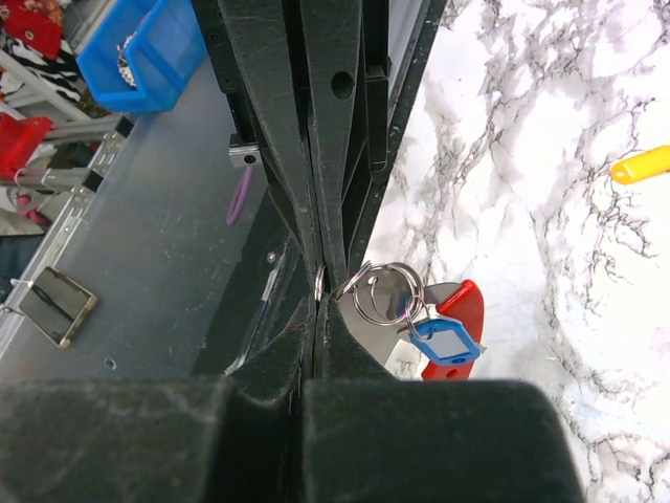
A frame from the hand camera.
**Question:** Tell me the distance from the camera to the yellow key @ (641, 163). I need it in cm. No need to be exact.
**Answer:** 32

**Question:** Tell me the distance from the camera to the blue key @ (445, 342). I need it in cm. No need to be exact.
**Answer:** 18

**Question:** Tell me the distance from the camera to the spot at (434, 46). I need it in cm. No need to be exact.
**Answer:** 49

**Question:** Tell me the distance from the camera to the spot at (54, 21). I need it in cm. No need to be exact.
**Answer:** 164

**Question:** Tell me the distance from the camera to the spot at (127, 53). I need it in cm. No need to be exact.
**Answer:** 62

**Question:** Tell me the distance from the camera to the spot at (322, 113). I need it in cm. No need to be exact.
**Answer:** 15

